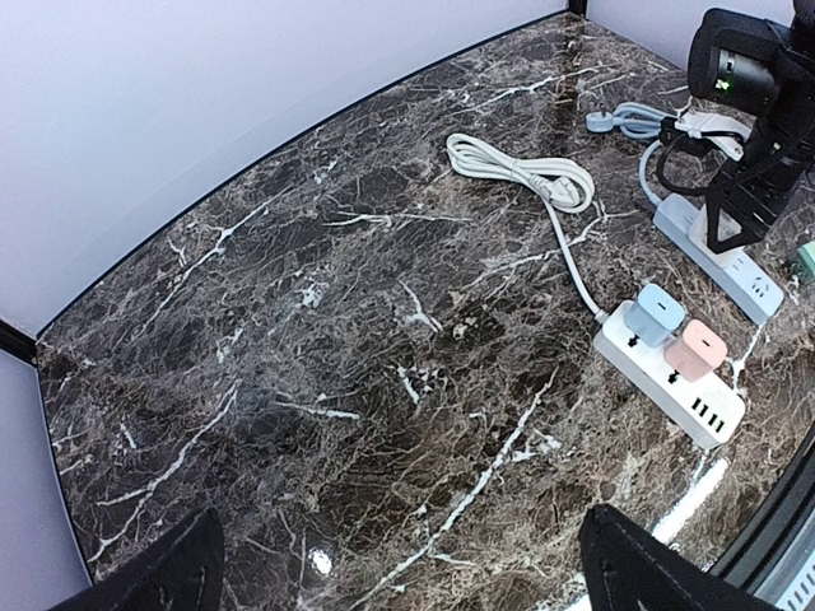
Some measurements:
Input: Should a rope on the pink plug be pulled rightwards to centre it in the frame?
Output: no
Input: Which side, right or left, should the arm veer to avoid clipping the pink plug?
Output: left
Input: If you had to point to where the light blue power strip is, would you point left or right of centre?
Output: right
